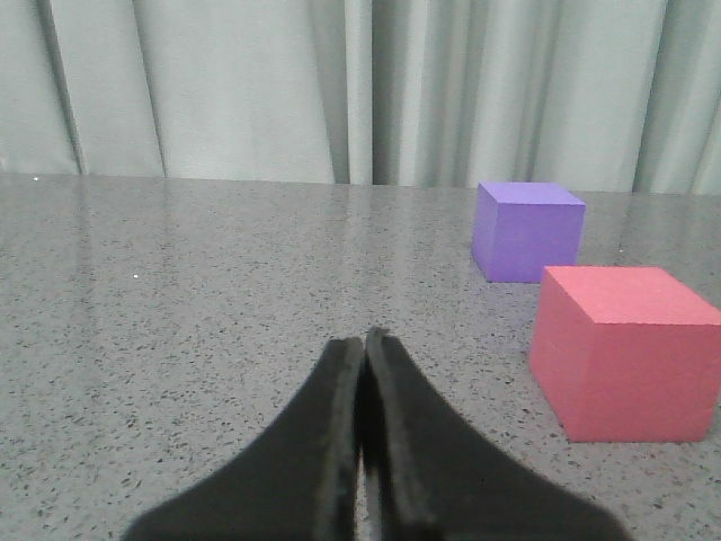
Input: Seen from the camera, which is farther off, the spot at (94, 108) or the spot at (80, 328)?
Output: spot at (94, 108)
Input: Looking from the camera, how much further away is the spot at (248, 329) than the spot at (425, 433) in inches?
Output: 9.9
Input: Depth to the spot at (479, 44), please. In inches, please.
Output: 24.3
